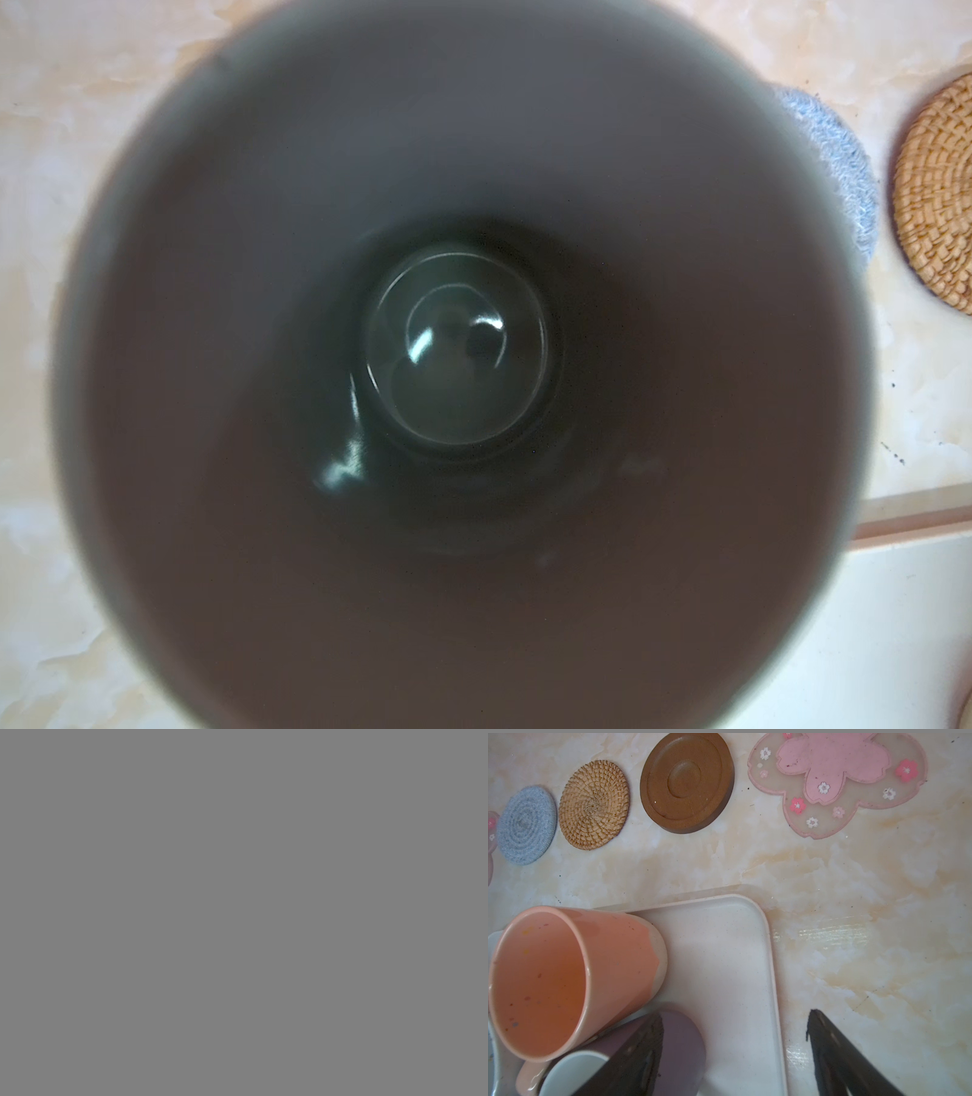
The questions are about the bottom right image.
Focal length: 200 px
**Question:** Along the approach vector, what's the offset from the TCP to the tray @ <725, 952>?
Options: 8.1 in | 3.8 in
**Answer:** 3.8 in

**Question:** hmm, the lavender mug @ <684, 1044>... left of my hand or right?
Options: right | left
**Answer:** left

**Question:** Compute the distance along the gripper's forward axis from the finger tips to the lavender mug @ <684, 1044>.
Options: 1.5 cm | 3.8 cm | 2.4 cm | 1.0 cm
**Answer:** 3.8 cm

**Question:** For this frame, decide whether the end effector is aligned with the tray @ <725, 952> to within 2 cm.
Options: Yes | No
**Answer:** No

